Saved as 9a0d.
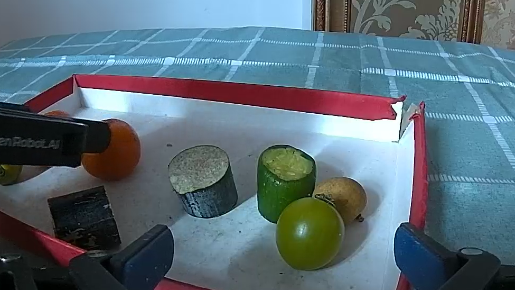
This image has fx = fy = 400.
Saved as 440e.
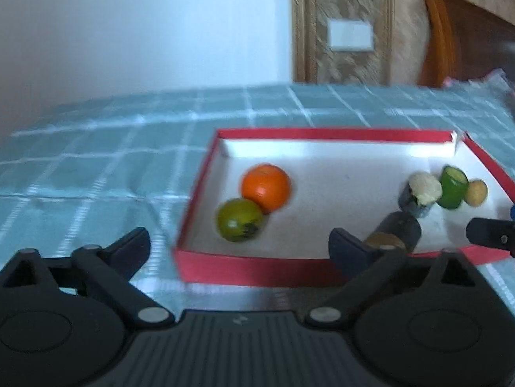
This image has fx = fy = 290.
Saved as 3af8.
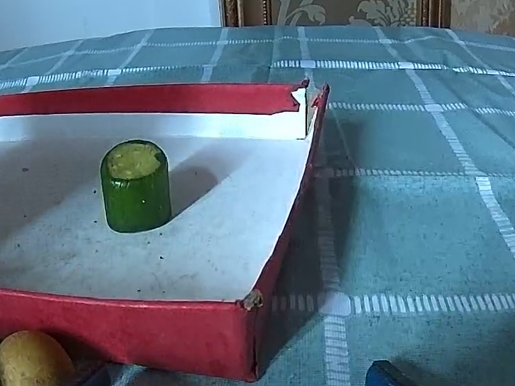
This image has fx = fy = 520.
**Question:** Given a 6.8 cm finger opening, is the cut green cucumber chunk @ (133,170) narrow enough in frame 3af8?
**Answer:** Yes

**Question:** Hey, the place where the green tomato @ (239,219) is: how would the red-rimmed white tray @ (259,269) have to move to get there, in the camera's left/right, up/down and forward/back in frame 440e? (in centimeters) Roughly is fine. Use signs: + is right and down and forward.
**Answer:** -1, -3, 3

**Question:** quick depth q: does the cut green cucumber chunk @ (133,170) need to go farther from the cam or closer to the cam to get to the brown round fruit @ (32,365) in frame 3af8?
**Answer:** closer

